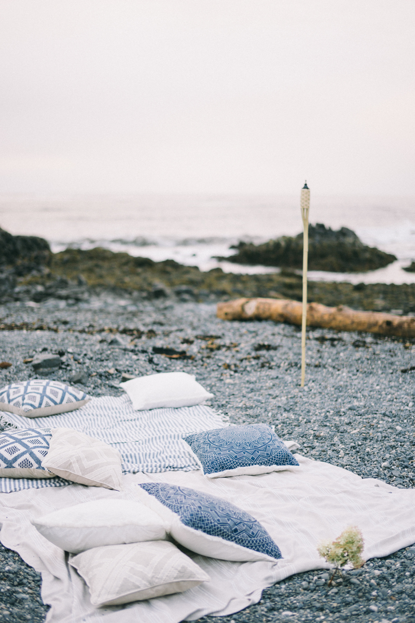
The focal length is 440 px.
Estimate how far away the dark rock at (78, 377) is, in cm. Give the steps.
Endpoints: (68, 378), (88, 378)
Real span ≈ 28.4 cm
Span in the image = 88 - 68 = 20 px
Distance = focal length × real span / span in the image = 440 × 28.4 / 20 = 624.8 cm
